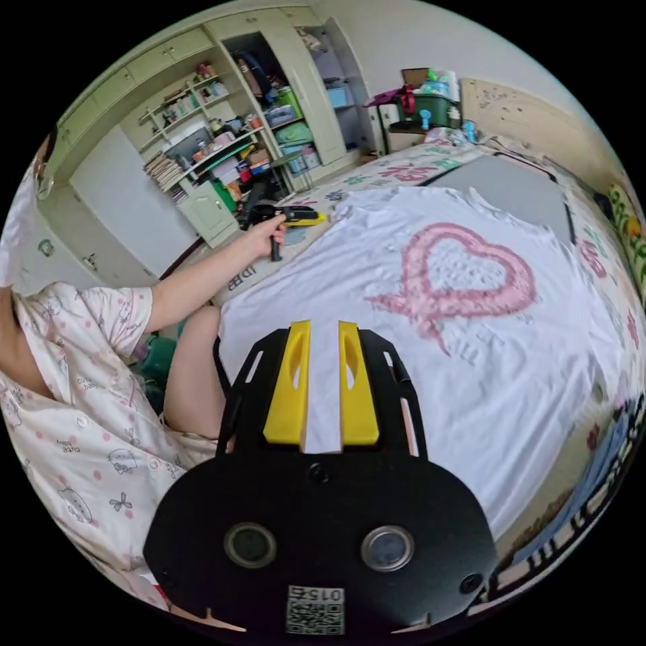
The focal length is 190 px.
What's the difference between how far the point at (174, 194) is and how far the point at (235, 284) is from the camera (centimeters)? About 161.7 centimeters.
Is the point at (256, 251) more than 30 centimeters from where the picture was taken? Yep
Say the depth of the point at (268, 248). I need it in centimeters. Somewhere near 72.1 centimeters.
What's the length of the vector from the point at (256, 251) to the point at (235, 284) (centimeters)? approx 18.4 centimeters
